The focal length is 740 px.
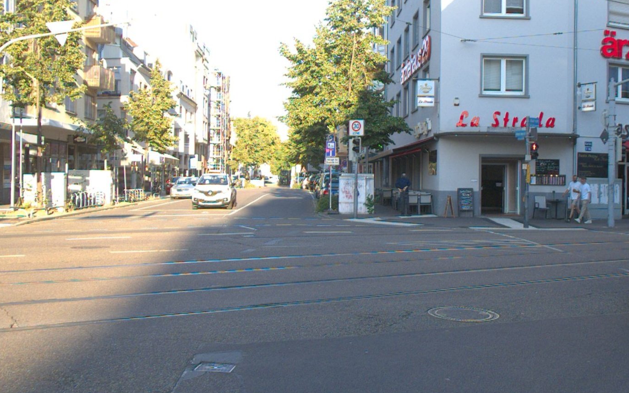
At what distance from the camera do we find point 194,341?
6718mm

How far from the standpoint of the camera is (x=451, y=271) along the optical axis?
11831 mm

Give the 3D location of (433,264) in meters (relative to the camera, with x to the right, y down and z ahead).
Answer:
(2.04, 1.11, 12.68)

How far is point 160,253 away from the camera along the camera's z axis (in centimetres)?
1445

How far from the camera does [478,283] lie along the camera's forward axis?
34.6ft

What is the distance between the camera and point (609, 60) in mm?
30856

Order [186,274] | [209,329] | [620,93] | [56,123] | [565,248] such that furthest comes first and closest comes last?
[56,123], [620,93], [565,248], [186,274], [209,329]

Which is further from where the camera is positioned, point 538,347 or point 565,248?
point 565,248

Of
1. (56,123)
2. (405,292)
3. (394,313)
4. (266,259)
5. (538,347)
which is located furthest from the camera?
(56,123)

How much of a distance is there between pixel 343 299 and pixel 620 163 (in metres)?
25.8

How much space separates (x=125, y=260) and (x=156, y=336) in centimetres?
636

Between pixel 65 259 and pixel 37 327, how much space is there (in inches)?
235

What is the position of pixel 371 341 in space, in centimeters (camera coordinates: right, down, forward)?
(53, 127, 685)

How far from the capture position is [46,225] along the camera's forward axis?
956 inches

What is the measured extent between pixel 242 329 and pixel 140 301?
2.17 m

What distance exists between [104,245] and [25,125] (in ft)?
76.5

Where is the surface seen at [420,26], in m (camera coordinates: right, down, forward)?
(5.17, -7.90, 35.68)

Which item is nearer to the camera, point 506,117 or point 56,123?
point 506,117

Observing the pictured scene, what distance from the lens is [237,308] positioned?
8.43 meters

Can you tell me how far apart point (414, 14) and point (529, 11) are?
885cm

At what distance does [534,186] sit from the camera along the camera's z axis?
29982mm

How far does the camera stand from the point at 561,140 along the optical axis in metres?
29.9

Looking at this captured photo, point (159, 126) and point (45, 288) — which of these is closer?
point (45, 288)
